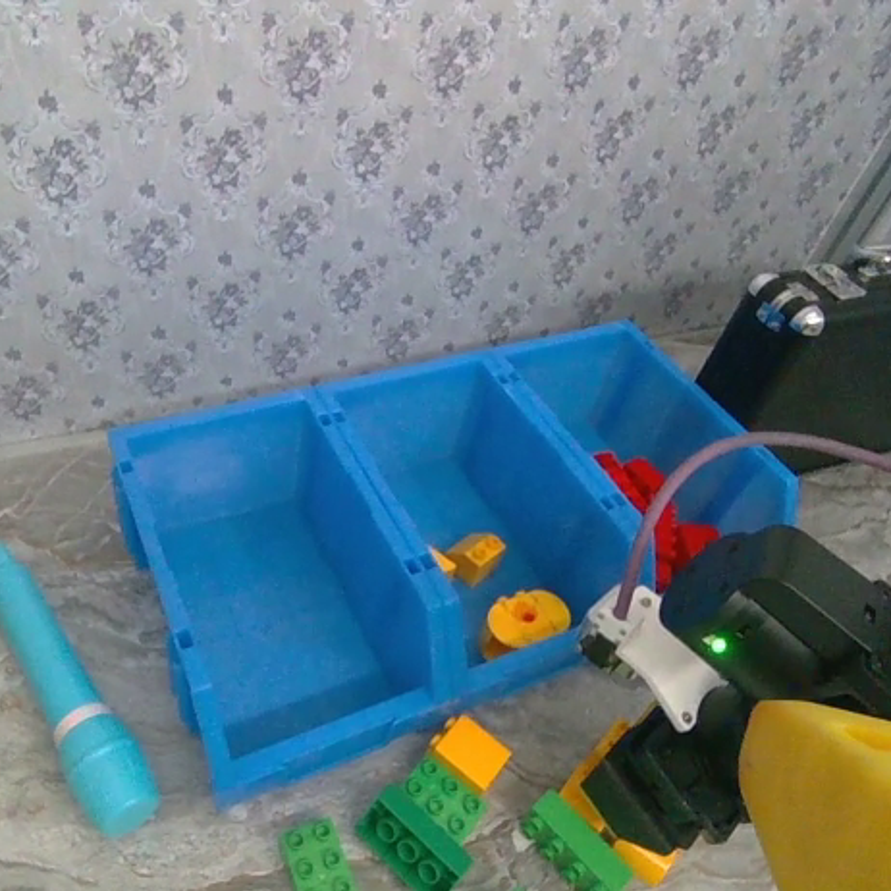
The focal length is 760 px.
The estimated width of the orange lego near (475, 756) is four centimetres.
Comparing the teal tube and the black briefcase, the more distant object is the black briefcase.
